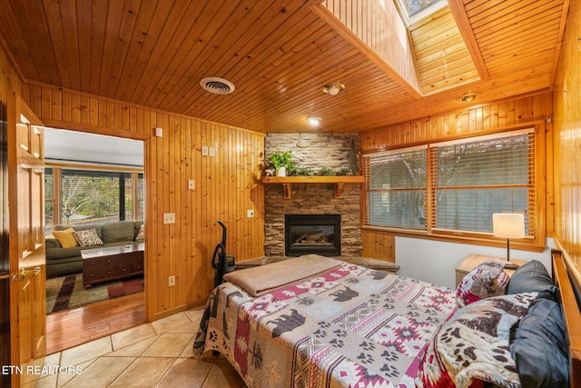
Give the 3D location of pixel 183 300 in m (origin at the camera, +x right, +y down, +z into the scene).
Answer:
(-1.41, 1.41, 3.11)

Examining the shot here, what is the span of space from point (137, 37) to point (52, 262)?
455cm

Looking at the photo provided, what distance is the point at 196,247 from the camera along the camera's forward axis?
3.24 metres

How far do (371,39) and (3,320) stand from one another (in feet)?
10.5

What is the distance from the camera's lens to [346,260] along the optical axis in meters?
3.79

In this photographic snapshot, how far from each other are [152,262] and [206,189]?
1.13 m

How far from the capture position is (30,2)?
129cm

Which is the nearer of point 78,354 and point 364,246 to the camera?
point 78,354

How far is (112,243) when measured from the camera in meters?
4.94

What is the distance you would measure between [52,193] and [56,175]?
0.39 metres

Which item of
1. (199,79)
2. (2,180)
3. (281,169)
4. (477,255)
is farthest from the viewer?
(281,169)

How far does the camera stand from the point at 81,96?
241cm

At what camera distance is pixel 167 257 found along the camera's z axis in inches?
117

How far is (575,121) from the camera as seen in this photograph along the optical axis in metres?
1.37

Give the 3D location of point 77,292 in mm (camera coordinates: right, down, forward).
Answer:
(-3182, 1465, 3514)

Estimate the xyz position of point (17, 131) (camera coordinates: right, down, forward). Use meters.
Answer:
(-1.76, -0.40, 1.51)

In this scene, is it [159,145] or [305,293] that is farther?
[159,145]

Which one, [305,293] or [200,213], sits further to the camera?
[200,213]

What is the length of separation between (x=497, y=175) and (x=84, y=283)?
19.7 ft

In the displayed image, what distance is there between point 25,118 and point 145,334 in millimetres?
2244

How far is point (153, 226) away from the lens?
2.85 meters

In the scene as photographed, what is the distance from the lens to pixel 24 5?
1.30 metres

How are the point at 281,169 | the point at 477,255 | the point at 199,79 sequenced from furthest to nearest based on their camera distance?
the point at 281,169
the point at 477,255
the point at 199,79
